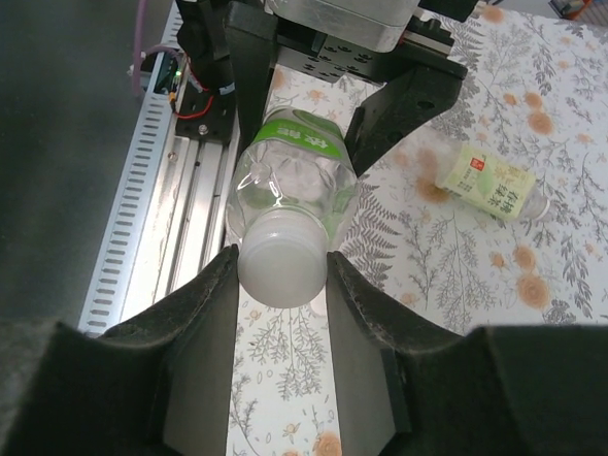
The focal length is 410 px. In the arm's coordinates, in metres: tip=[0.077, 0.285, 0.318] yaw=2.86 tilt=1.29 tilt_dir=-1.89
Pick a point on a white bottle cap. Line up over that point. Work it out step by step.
White bottle cap: at (280, 262)
Where the gripper would land: (283, 258)
Gap right in the image: about -0.002 m
Gap up in the image: about -0.004 m
Image right, in the arm's axes = (cos(yaw), sin(yaw)) = (cos(2.86), sin(2.86)) = (-0.961, 0.278)
Image up, in the arm's axes = (-sin(yaw), cos(yaw)) = (-0.278, -0.961)
Move = gap right * image right + gap up * image up = -0.002 * (-0.961, 0.278) + (-0.004) * (-0.278, -0.961) = (0.003, 0.003) m
Target = tip + move = (0.077, 0.285) + (0.003, 0.003) = (0.080, 0.288) m
Length of the move = sqrt(0.003^2 + 0.003^2) = 0.004 m
Lined up before the move (within 0.02 m)? 0.004 < 0.02, so yes
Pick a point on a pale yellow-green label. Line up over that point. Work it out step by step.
Pale yellow-green label: at (487, 178)
Where the gripper would land: (283, 258)
Gap right in the image: about 0.278 m
Gap up in the image: about 0.187 m
Image right, in the arm's axes = (cos(yaw), sin(yaw)) = (cos(2.86), sin(2.86)) = (-0.961, 0.278)
Image up, in the arm's axes = (-sin(yaw), cos(yaw)) = (-0.278, -0.961)
Move = gap right * image right + gap up * image up = 0.278 * (-0.961, 0.278) + 0.187 * (-0.278, -0.961) = (-0.319, -0.102) m
Target = tip + move = (0.077, 0.285) + (-0.319, -0.102) = (-0.242, 0.183) m
Length of the move = sqrt((-0.319)^2 + (-0.102)^2) = 0.335 m
Lined up before the move (within 0.02 m)? 0.335 >= 0.02, so no
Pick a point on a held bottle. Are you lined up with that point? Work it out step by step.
Held bottle: at (289, 185)
Where the gripper would land: (283, 258)
Gap right in the image: about 0.002 m
Gap up in the image: about 0.035 m
Image right, in the arm's axes = (cos(yaw), sin(yaw)) = (cos(2.86), sin(2.86)) = (-0.961, 0.278)
Image up, in the arm's axes = (-sin(yaw), cos(yaw)) = (-0.278, -0.961)
Move = gap right * image right + gap up * image up = 0.002 * (-0.961, 0.278) + 0.035 * (-0.278, -0.961) = (-0.012, -0.033) m
Target = tip + move = (0.077, 0.285) + (-0.012, -0.033) = (0.065, 0.252) m
Length of the move = sqrt((-0.012)^2 + (-0.033)^2) = 0.035 m
Lined up (within 0.02 m)? 0.035 >= 0.02, so no
